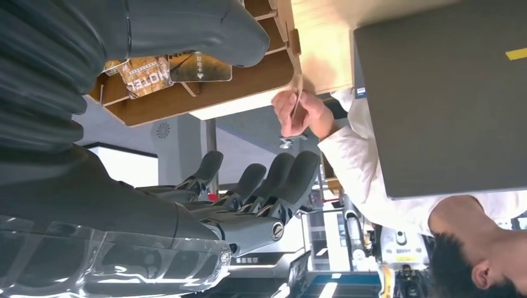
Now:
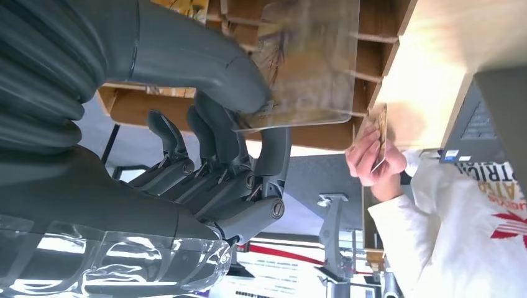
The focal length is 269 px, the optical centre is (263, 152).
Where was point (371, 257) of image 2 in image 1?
[333, 185]
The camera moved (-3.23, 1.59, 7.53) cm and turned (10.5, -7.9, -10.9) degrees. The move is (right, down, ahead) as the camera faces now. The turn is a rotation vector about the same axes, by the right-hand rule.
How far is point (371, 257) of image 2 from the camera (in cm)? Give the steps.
In image 1: (333, 185)
Lens distortion: small
With the camera's turn undone = (333, 185) rotated by (-10.5, 7.9, 10.9) degrees = (365, 257)
Parallax in x = 365 − 371 = -6 px, too small to triangulate
Estimated depth ≈ 232.5 cm
